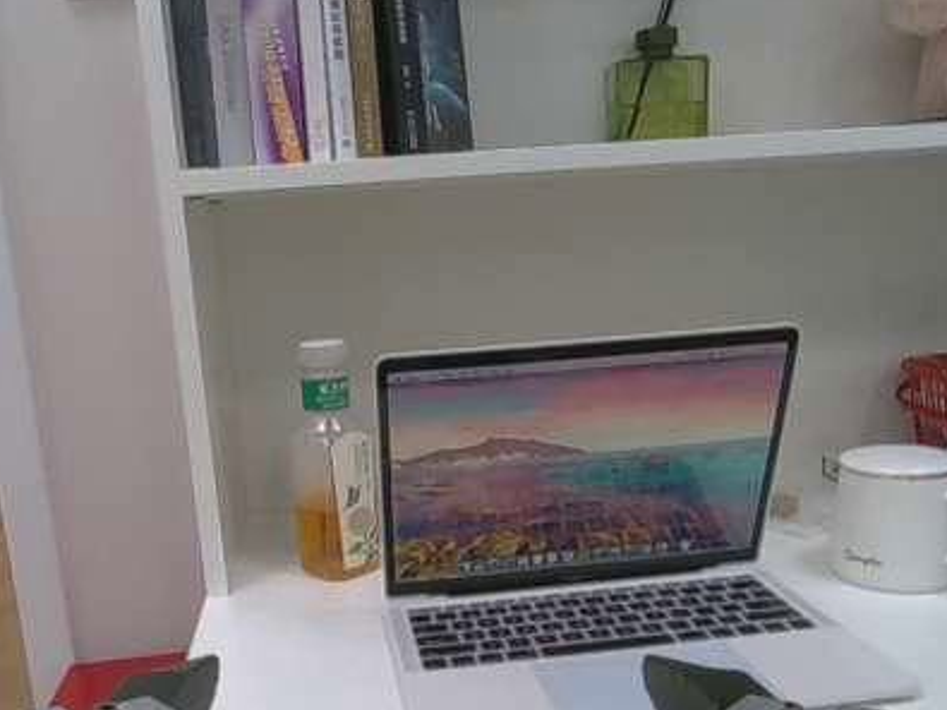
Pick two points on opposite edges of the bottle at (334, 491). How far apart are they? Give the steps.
Real size ≈ 20.1 cm
Edges: (327, 340), (339, 580)
Size in the image = √((339 - 327)² + (580 - 340)²) = 240 px
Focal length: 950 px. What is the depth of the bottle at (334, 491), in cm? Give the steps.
Distance from the camera = focal length × real size / size in the image = 950 × 20.1 / 240 = 79.6 cm
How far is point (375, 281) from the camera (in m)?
0.97
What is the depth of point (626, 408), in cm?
66.8
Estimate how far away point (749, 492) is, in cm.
71.4
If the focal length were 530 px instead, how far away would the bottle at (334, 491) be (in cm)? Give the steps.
Distance from the camera = focal length × real size / size in the image = 530 × 20.1 / 240 = 44.4 cm
